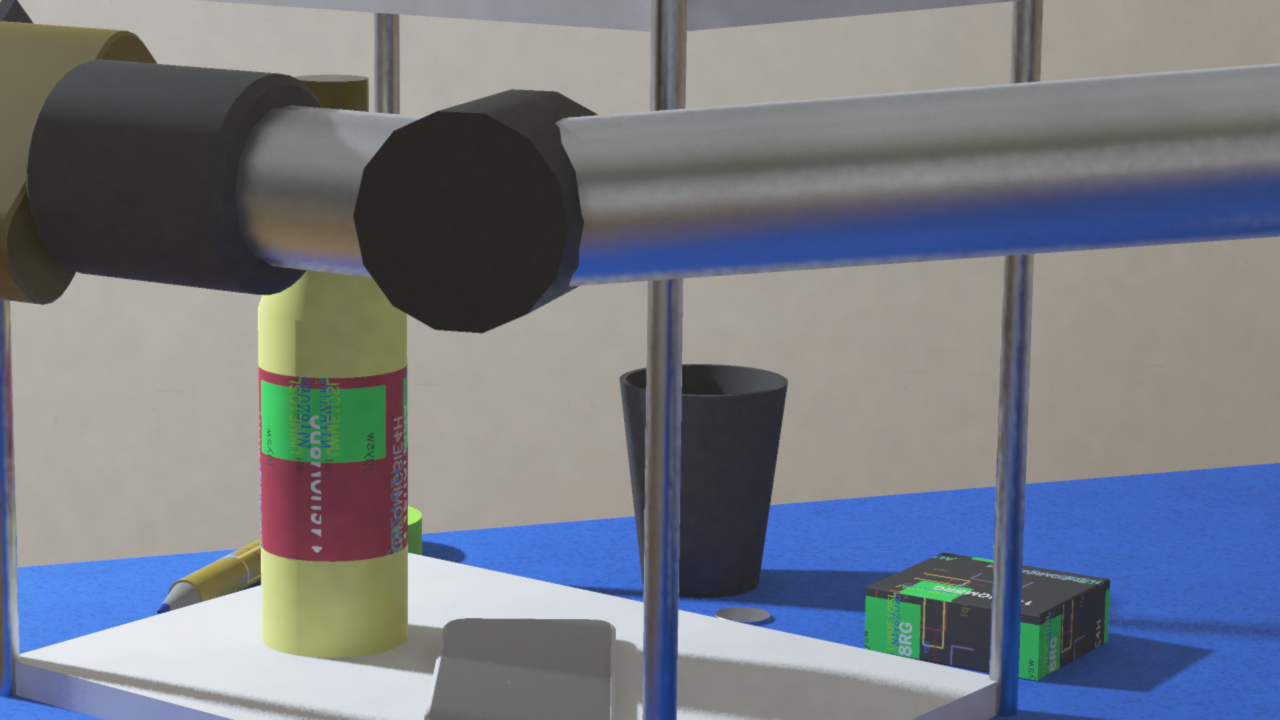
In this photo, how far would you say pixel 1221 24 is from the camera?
391.5 centimetres

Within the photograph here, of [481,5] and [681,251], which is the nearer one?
[681,251]

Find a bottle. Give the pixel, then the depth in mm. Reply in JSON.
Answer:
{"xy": [333, 455], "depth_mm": 1183}

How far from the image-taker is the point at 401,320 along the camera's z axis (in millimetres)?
1194

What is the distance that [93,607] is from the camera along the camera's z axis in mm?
1321

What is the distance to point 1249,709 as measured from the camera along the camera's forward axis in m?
1.192

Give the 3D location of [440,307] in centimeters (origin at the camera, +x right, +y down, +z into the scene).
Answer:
(-5.2, -1.4, 77.5)

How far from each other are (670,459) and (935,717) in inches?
8.87

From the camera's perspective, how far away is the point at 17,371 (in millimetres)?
3701

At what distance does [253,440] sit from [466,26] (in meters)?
0.590

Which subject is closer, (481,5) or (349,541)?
(481,5)

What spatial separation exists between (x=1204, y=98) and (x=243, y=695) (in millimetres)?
526

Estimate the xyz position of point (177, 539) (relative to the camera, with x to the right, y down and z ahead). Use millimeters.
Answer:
(-588, 228, 3778)

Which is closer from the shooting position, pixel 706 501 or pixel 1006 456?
pixel 1006 456

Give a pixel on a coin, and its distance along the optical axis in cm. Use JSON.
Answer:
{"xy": [744, 615], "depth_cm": 131.3}

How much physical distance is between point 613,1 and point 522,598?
398 millimetres

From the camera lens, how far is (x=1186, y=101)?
760 mm

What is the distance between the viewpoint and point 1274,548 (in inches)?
57.13

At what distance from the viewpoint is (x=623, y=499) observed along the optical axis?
3.880 m
